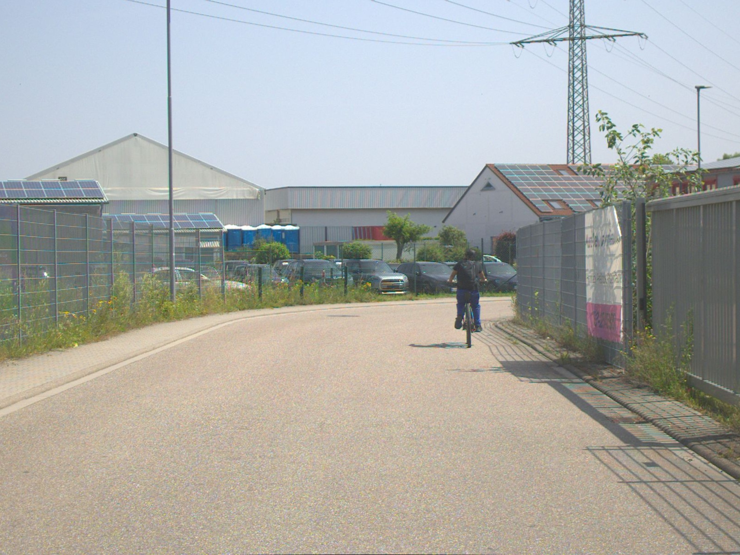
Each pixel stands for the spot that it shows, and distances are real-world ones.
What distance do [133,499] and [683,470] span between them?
13.0ft

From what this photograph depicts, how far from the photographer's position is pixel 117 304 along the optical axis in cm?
2808

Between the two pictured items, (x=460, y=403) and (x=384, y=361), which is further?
(x=384, y=361)

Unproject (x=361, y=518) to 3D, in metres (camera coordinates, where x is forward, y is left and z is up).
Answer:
(8.99, 0.05, -1.36)

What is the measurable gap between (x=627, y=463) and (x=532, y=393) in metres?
5.74

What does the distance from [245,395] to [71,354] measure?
6.21 m

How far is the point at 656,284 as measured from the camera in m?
18.9

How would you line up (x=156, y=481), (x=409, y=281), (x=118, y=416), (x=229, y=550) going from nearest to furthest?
(x=229, y=550) → (x=156, y=481) → (x=118, y=416) → (x=409, y=281)

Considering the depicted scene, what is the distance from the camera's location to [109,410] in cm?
1481

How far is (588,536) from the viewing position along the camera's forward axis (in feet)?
28.2

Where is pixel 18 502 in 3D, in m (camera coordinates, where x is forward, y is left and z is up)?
(9.37, 2.08, -1.33)

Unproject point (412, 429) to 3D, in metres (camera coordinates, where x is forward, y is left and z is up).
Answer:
(13.47, -0.36, -1.28)

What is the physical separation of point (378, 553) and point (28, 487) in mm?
2906

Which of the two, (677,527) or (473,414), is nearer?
(677,527)

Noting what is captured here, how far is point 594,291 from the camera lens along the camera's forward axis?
2356cm

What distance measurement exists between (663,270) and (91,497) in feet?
41.5

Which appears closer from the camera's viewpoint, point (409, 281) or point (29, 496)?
point (29, 496)

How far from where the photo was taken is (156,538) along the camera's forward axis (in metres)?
8.34

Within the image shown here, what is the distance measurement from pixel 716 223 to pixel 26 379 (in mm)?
7669

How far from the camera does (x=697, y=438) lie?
12.9 metres

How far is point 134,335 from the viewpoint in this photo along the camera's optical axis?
27291 mm

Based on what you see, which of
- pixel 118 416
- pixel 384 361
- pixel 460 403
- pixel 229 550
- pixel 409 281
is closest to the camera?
pixel 229 550

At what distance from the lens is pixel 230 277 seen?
4094 cm
